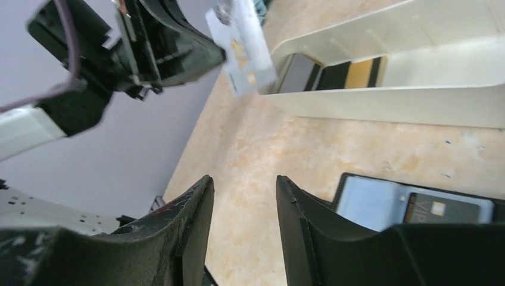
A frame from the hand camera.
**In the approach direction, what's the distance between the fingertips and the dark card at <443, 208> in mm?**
19 mm

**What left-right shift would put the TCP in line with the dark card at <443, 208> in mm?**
right by 170 mm

